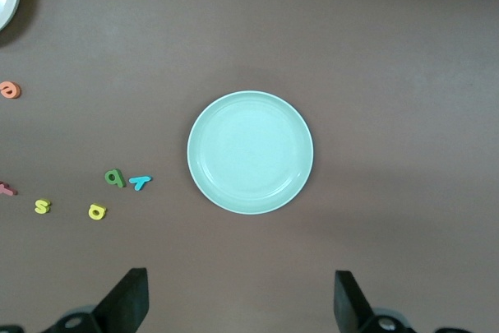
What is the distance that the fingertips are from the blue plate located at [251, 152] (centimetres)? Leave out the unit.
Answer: 36.4
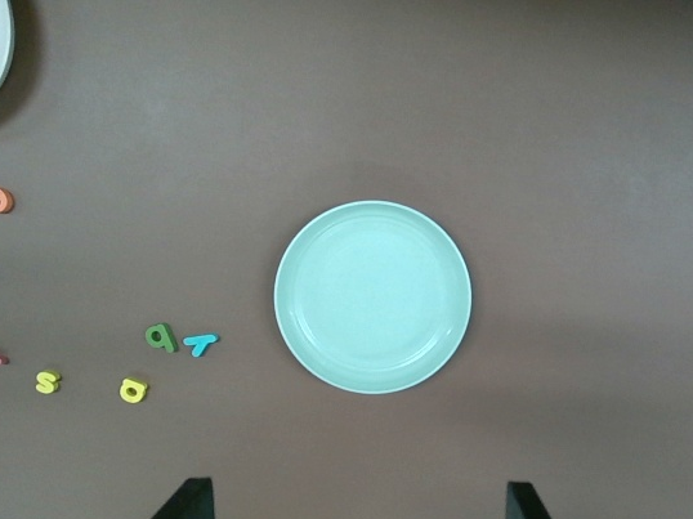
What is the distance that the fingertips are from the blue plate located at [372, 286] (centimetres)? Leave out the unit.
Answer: 36.5
